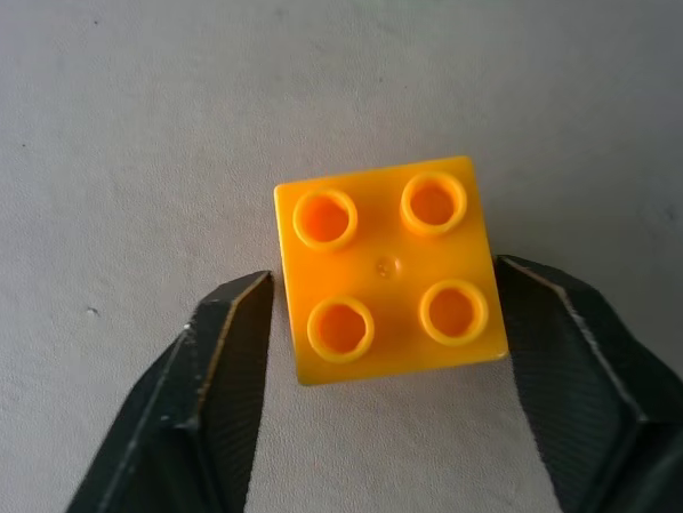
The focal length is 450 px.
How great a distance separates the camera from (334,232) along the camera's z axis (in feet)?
0.28

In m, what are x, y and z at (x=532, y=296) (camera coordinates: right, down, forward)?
(0.037, 0.008, 0.086)

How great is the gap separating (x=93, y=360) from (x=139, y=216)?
3.5 centimetres

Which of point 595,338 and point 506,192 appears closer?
point 595,338

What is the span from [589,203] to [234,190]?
80 mm

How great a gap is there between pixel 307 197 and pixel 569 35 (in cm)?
7.7

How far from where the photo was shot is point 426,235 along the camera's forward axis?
0.08m

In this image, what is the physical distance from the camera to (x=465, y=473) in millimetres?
91

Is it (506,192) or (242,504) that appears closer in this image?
(242,504)

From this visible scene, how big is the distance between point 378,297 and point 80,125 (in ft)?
0.28

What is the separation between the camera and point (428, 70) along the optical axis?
0.350 feet

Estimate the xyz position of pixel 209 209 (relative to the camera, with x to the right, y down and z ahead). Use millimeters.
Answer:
(-31, -11, 105)

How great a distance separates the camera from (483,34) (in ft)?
0.35

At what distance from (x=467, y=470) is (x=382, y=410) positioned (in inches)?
0.82

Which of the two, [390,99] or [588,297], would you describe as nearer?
[588,297]

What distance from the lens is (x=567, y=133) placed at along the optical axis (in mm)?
102

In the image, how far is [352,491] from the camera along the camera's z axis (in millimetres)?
94

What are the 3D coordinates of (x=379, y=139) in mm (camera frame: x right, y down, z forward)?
(9, -27, 105)

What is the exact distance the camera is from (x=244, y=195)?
0.10 metres

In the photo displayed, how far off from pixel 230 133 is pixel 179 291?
0.04 metres

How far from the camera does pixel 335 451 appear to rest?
0.10 metres
